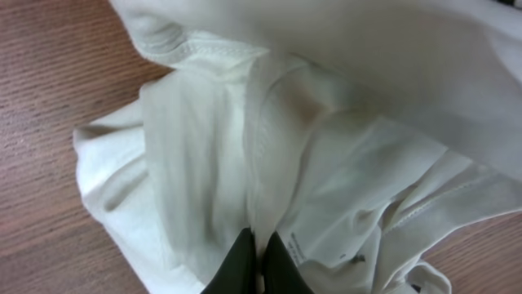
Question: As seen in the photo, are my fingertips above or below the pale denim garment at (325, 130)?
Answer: below

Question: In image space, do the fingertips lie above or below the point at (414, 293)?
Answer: above

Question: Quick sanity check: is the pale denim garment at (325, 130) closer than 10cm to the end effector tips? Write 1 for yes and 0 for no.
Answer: 1

